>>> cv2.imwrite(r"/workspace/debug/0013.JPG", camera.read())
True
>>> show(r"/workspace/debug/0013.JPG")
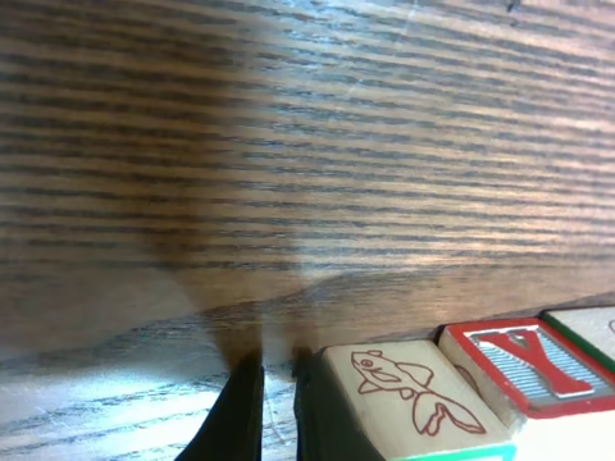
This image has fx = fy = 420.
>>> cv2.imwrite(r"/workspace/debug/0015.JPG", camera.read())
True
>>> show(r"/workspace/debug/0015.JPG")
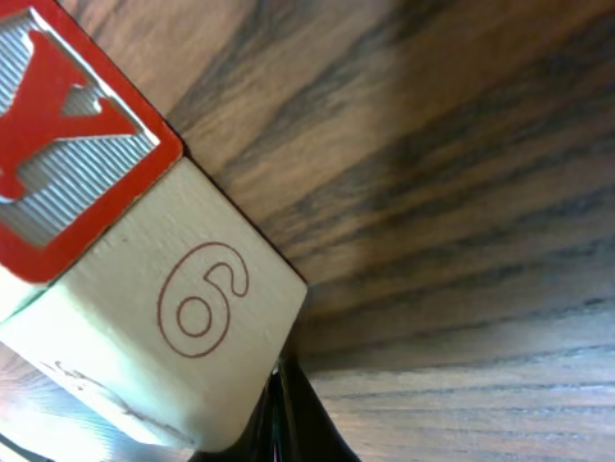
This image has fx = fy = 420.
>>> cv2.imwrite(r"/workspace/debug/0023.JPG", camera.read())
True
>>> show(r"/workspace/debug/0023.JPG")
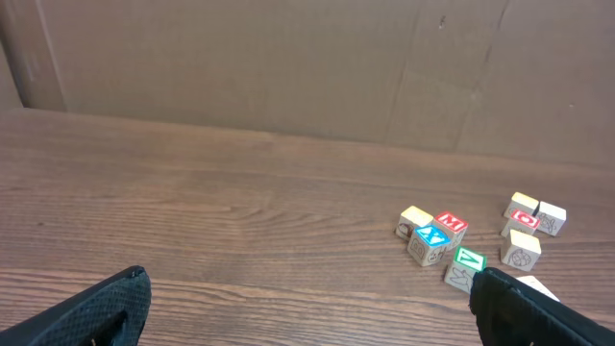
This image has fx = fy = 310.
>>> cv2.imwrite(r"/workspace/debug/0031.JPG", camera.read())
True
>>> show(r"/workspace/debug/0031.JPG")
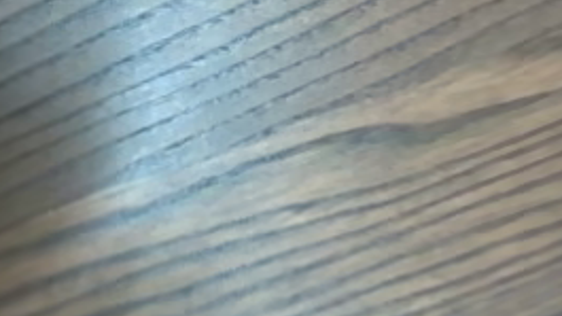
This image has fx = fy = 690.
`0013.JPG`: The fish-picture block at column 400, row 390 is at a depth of 8.6 cm.
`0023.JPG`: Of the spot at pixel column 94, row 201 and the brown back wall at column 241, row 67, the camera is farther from the brown back wall at column 241, row 67.
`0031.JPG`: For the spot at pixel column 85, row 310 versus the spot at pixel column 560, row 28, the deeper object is the spot at pixel column 560, row 28.
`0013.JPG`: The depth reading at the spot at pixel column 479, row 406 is 8.6 cm.
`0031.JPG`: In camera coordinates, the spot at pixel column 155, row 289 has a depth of 16.6 cm.
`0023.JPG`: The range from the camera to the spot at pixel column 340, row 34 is 53.6 cm.
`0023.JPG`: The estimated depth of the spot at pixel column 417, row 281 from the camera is 32.1 cm.
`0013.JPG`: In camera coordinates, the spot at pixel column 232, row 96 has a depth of 6.9 cm.
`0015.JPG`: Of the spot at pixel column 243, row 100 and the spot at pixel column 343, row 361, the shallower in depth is the spot at pixel column 243, row 100.
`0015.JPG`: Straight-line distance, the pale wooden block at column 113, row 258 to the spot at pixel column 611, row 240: 6.0 cm.
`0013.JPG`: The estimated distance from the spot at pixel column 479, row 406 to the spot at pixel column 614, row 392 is 2.8 cm.
